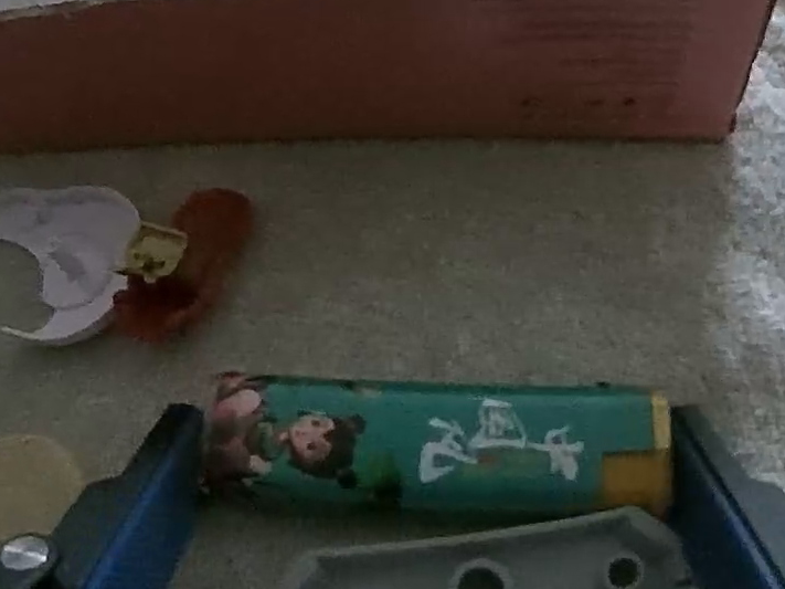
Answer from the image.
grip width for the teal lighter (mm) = 21
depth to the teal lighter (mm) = 106
